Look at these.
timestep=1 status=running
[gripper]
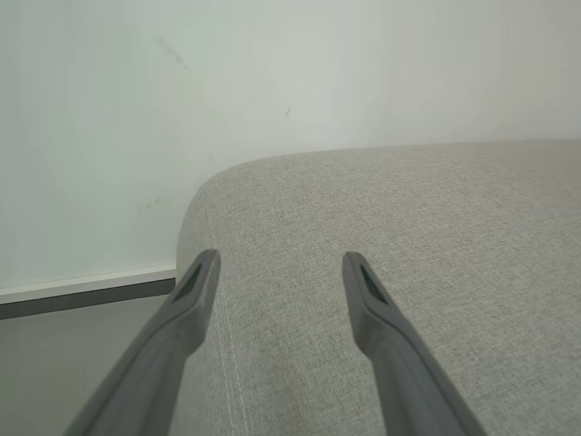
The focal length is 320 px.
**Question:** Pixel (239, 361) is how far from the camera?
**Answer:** The camera is 17.3 cm from pixel (239, 361).

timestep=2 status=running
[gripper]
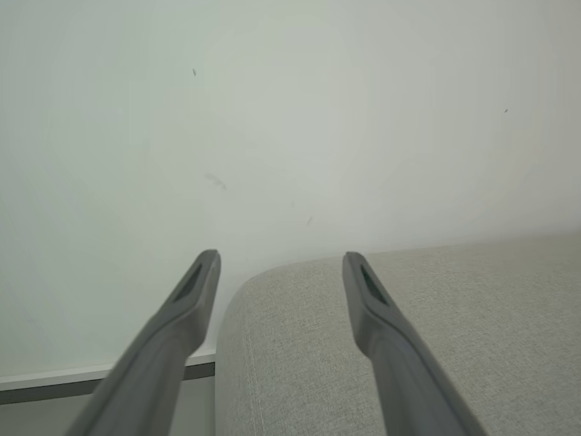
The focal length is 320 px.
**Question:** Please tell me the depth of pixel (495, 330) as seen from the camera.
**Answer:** Around 28.9 cm.

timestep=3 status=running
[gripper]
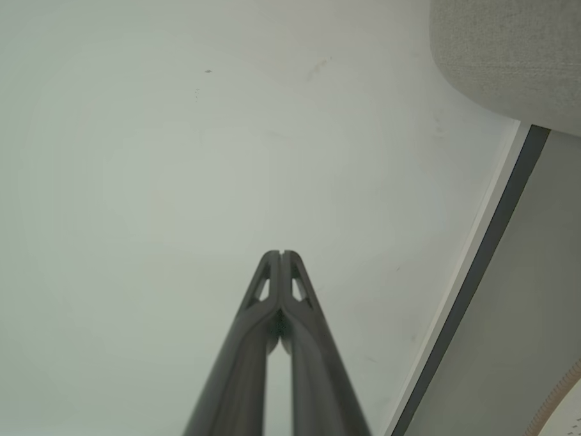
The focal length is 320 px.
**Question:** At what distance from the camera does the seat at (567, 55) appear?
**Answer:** It's roughly 19.1 cm from the lens.

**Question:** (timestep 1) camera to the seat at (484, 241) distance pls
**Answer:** It's about 22.2 cm away.

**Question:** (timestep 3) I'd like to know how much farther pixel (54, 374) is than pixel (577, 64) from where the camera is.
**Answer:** Just about 52.6 cm.

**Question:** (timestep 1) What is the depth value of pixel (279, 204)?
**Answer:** 27.3 cm from the camera.

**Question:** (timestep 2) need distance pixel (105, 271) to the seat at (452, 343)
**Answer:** That's roughly 52.9 cm.

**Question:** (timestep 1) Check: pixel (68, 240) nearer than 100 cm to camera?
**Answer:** Yep

